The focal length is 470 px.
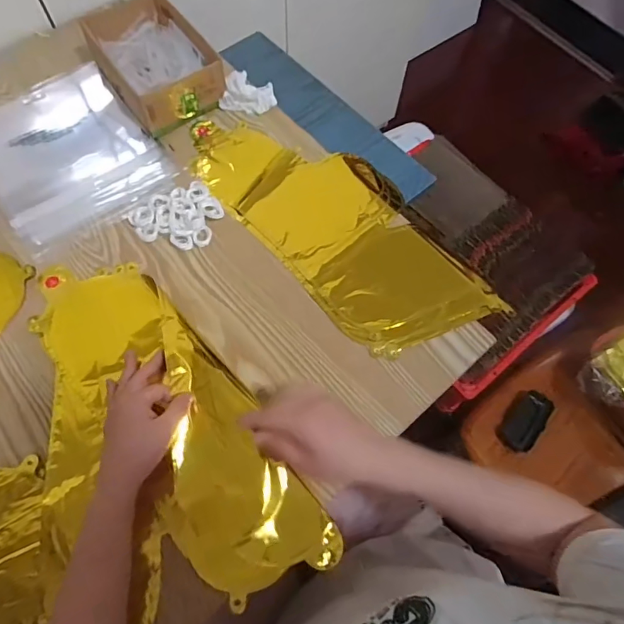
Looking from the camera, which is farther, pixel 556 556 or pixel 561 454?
pixel 561 454

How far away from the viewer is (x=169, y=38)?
66.7cm

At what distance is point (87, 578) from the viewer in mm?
383

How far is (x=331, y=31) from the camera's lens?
1.488 meters

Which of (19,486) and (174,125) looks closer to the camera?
(19,486)

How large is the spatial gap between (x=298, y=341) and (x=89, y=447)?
9.50 inches

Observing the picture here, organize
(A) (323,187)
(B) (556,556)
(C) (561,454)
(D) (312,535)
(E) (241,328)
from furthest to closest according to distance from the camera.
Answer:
(C) (561,454)
(A) (323,187)
(E) (241,328)
(D) (312,535)
(B) (556,556)

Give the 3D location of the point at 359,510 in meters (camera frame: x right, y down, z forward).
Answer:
(0.060, 0.250, 0.585)

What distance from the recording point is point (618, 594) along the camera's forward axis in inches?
13.77

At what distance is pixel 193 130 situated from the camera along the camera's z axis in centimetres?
65.5

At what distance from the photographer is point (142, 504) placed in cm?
45.1

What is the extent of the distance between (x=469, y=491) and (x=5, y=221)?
61.1 cm

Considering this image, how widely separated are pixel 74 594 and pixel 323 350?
0.316 metres

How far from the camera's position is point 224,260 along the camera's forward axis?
0.574 m

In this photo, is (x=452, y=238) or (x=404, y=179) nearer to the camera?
(x=404, y=179)

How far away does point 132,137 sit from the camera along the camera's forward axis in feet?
2.129

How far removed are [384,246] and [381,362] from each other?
15.4 centimetres

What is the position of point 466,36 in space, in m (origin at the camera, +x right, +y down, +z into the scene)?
(0.709, -1.268, 2.143)

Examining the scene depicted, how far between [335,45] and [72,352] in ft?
4.569

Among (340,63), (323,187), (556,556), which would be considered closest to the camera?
(556,556)

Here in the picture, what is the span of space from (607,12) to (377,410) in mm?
2606

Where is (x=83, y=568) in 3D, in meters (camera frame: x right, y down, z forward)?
(-0.187, 0.210, 0.382)

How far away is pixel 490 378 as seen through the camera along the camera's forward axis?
79.0 centimetres
